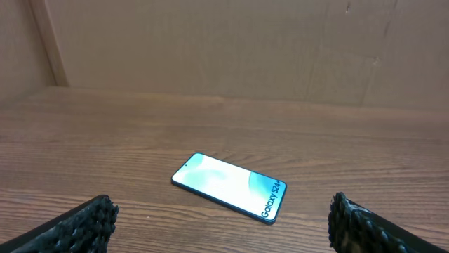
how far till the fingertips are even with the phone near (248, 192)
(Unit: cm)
17.1
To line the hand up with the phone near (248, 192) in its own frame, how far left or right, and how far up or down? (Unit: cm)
3.3 right; 14.6 down
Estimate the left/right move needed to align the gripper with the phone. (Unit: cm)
3.3 right
